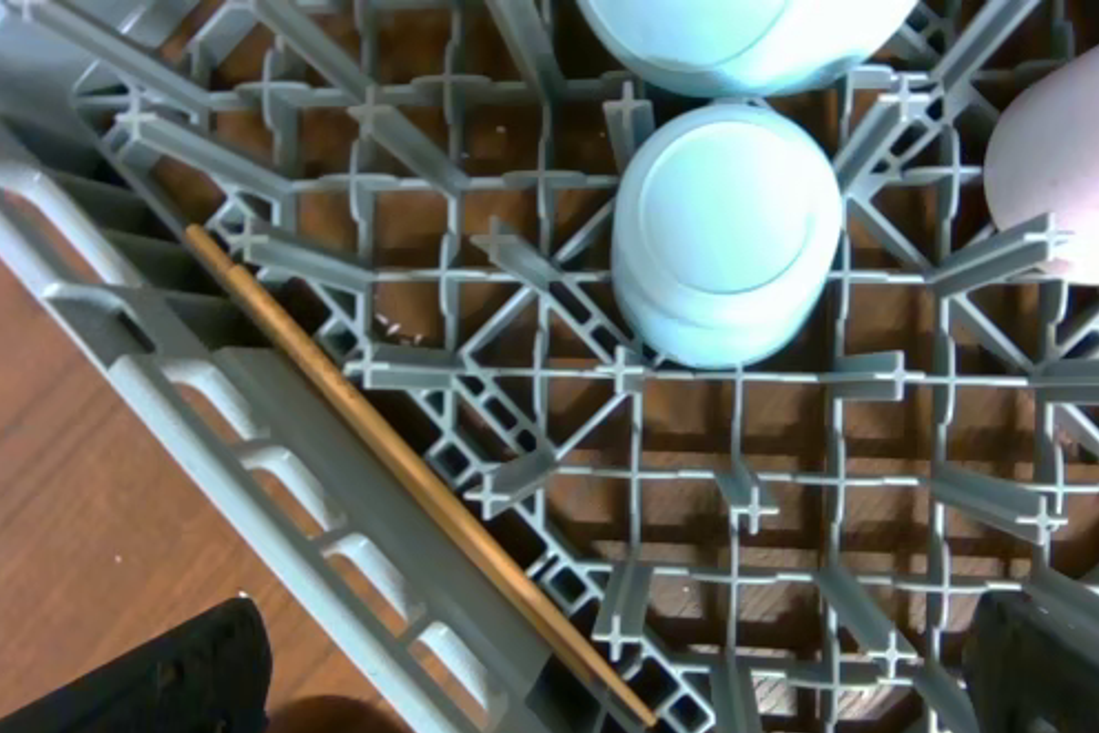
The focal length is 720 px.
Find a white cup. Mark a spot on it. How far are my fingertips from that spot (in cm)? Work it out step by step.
Where the fingertips would meet: at (598, 659), depth: about 9.5 cm
White cup: at (727, 224), depth: about 18.0 cm
Forward = object depth - fingertip depth = 18.0 - 9.5 = 8.5 cm
Right of the fingertips: about 3.2 cm
Down from the fingertips: about -7.7 cm
Total distance = sqrt(forward^2 + right^2 + down^2) = sqrt(8.5^2 + 3.2^2 + (-7.7)^2) = 11.9 cm
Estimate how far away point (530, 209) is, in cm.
28.7
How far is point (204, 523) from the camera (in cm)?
31.7
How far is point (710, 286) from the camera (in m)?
0.181
